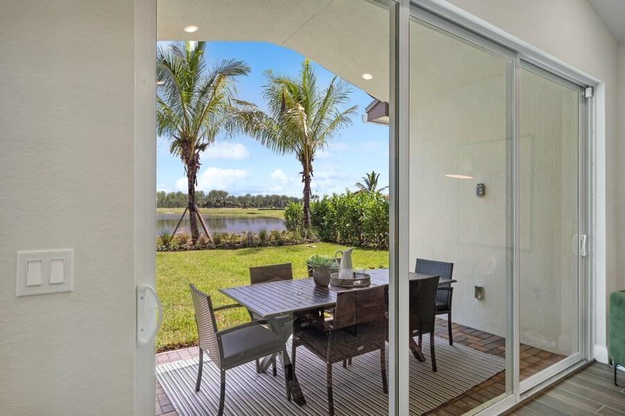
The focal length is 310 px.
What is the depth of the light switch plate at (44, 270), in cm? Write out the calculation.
Edge pixels: (16, 272), (73, 272)
Physical size ≈ 15.3 cm
Apparent size = 73 - 16 = 57 px
Distance from the camera = focal length × physical size / apparent size = 310 × 15.3 / 57 = 83.2 cm
